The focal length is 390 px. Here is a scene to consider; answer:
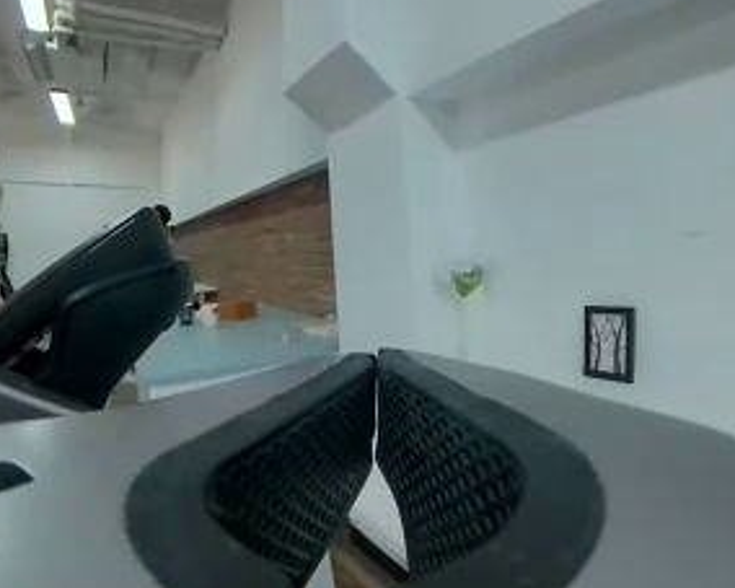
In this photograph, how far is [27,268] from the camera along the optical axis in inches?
172.29

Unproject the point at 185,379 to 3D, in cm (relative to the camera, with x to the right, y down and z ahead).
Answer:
(-51.8, 26.4, 112.4)

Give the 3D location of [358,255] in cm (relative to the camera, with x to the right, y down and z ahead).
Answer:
(-2.7, -11.2, 116.3)

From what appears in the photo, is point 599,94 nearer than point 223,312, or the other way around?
point 599,94

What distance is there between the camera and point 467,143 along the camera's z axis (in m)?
0.990

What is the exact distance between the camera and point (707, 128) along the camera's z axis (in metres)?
0.519

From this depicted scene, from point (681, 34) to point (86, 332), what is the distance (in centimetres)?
92.4

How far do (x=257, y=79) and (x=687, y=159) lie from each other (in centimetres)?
212.8

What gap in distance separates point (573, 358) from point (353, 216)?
0.709 meters

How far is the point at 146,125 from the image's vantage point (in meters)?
4.637

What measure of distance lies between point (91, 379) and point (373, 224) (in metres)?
0.963

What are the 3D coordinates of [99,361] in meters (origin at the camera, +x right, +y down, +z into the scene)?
(-0.115, 0.036, 0.160)

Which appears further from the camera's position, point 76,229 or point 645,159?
point 76,229

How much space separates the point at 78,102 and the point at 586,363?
556.3cm

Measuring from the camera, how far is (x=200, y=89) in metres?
3.201

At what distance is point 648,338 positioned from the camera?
702 millimetres

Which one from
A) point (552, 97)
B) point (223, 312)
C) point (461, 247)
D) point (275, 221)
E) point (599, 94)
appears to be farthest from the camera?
point (275, 221)

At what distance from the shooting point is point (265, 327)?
168.5cm

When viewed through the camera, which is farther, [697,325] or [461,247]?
[461,247]

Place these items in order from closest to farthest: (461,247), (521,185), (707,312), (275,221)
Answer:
1. (707,312)
2. (521,185)
3. (461,247)
4. (275,221)

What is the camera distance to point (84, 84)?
3076 millimetres

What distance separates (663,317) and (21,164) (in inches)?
253.50

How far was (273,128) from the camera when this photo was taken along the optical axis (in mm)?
1800
